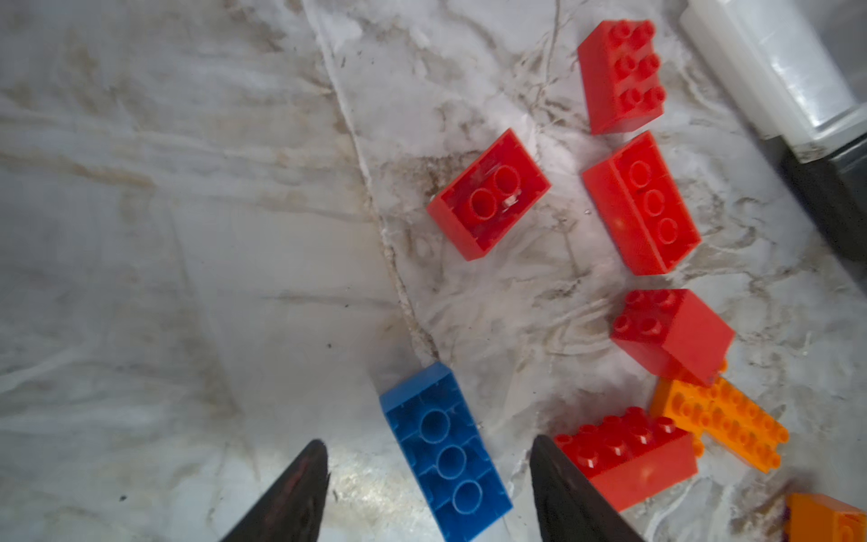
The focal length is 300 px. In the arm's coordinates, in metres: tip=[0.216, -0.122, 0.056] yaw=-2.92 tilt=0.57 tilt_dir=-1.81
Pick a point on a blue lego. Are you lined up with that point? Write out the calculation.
Blue lego: pixel (429, 416)
Spot straight below the gripper: (403, 422)
Gap right in the picture ≈ 0.011 m
Gap up in the picture ≈ 0.001 m
Picture right, in the arm's axes = (cos(yaw), sin(yaw)) = (cos(-2.92), sin(-2.92)) = (-0.976, -0.220)
Picture up, in the arm's axes = (-sin(yaw), cos(yaw)) = (0.220, -0.976)
Move = gap right · picture right + gap up · picture up = 0.011 · (-0.976, -0.220) + 0.001 · (0.220, -0.976) = (-0.011, -0.003) m
Target = tip + move = (0.216, -0.122) + (-0.011, -0.003) = (0.205, -0.125) m
Distance to move = √((-0.011)² + (-0.003)²) = 0.011 m
Lined up (within 0.02 m)? 0.011 < 0.02, so yes
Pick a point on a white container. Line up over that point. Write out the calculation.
White container: pixel (757, 40)
Spot straight below the gripper: (403, 422)
Gap right in the picture ≈ 0.190 m
Gap up in the picture ≈ 0.178 m
Picture right, in the arm's axes = (cos(yaw), sin(yaw)) = (cos(-2.92), sin(-2.92)) = (-0.976, -0.220)
Picture up, in the arm's axes = (-sin(yaw), cos(yaw)) = (0.220, -0.976)
Move = gap right · picture right + gap up · picture up = 0.190 · (-0.976, -0.220) + 0.178 · (0.220, -0.976) = (-0.146, -0.216) m
Target = tip + move = (0.216, -0.122) + (-0.146, -0.216) = (0.070, -0.338) m
Distance to move = √((-0.146)² + (-0.216)²) = 0.261 m
Lined up already (within 0.02 m)? 0.261 ≥ 0.02, so no
